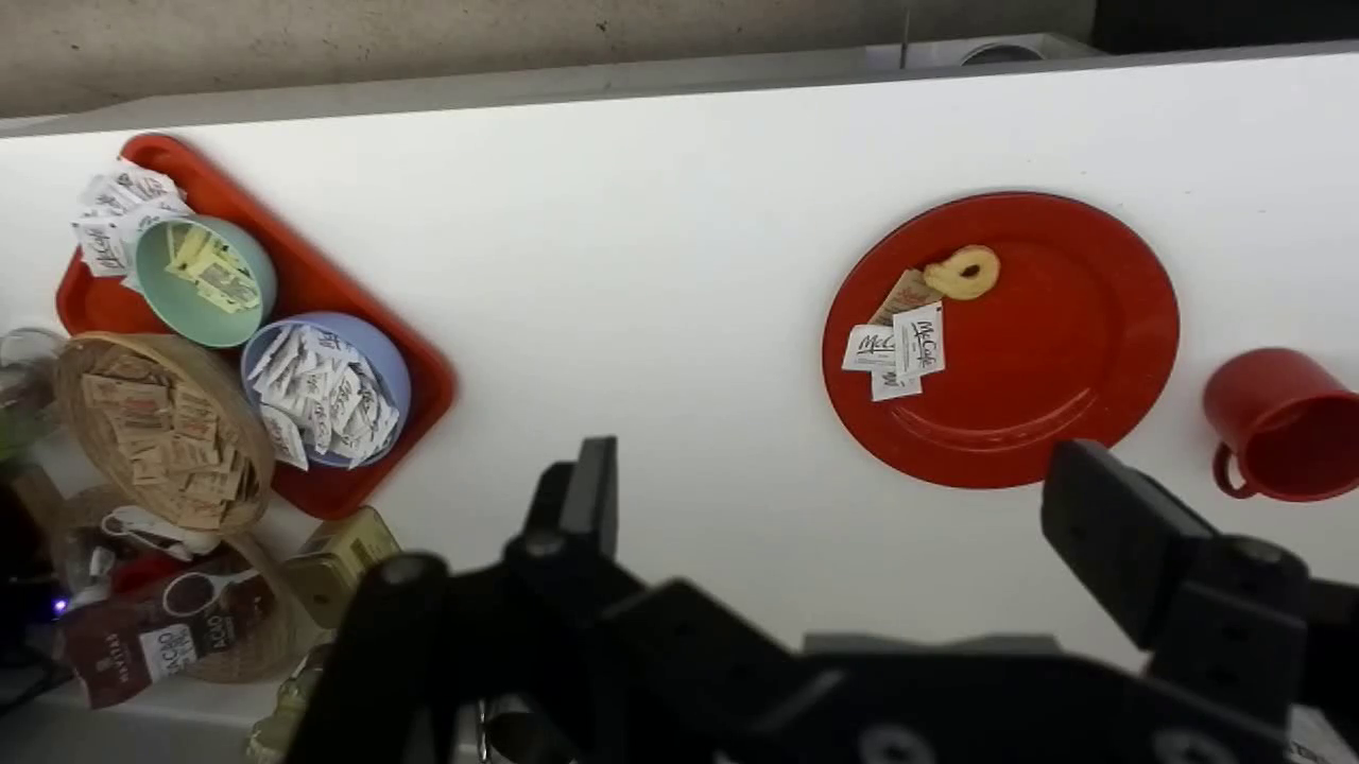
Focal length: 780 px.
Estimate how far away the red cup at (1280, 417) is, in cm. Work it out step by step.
Physical size ≈ 11.3 cm
Opposite edges: (1280, 348), (1280, 500)
Apparent size = 500 - 348 = 152 px
Depth = focal length × physical size / apparent size = 780 × 11.3 / 152 = 58.0 cm
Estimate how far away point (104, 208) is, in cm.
71.8
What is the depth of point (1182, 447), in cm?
65.5
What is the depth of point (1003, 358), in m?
0.641
